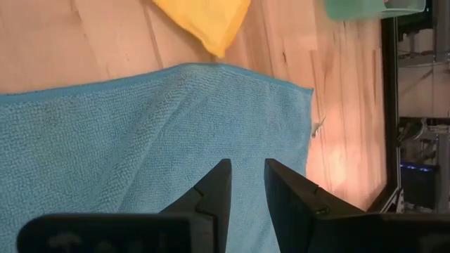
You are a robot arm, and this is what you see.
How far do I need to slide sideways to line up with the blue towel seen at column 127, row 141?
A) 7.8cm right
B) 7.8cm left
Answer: B
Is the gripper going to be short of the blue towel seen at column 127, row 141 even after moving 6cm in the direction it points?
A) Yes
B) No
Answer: B
